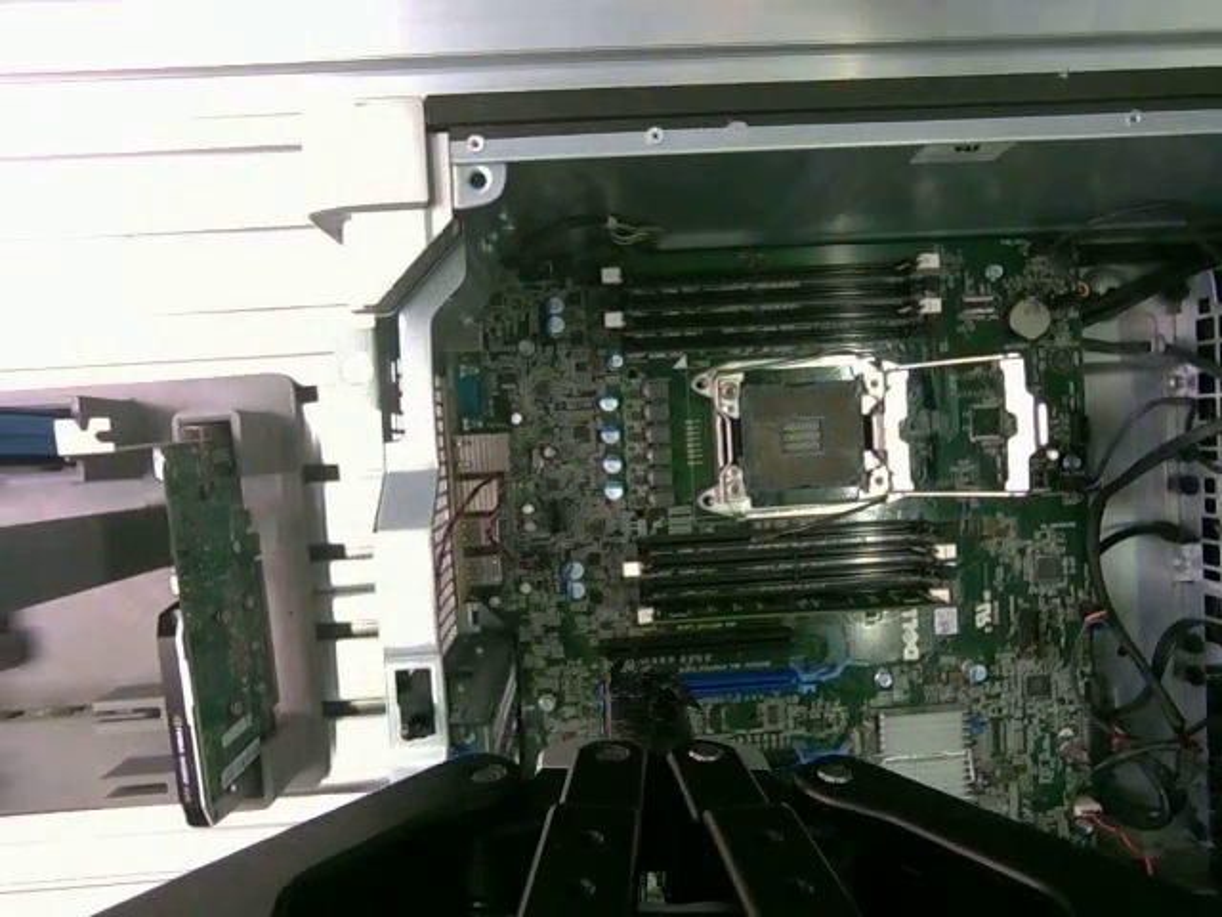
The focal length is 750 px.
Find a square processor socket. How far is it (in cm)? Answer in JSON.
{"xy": [804, 430], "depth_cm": 36.0}
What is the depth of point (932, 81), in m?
0.209
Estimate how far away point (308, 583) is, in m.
0.376
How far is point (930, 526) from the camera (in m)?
0.361
